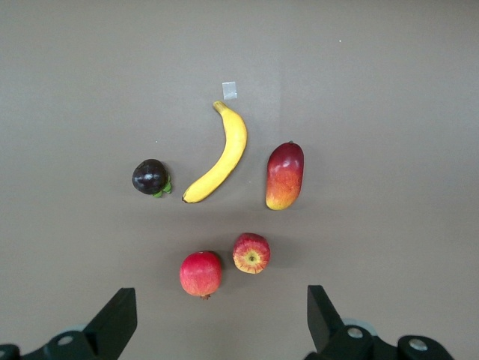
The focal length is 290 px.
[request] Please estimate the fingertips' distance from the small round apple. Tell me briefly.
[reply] About 13.5 inches straight-line.
